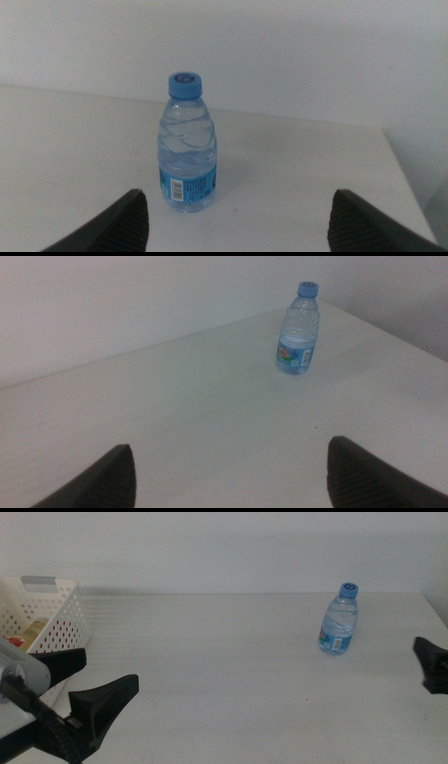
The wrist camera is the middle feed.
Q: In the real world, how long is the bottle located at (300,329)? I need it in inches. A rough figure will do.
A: 7 inches
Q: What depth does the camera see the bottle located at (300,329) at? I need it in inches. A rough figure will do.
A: 21 inches
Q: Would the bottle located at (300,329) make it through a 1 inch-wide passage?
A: Nope
